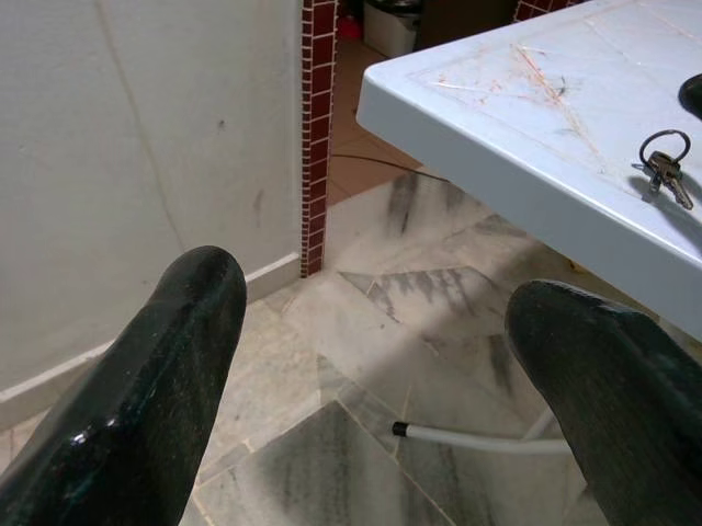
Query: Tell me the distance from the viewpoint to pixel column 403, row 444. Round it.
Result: Approx. 87 centimetres
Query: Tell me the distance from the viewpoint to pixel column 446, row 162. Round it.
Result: Approx. 32 centimetres
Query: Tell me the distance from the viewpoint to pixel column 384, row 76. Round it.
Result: Approx. 35 centimetres
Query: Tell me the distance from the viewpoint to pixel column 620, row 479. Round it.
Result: Approx. 7 centimetres
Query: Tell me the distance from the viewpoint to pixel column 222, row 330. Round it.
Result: Approx. 9 centimetres
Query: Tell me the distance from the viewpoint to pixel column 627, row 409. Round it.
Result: Approx. 7 centimetres
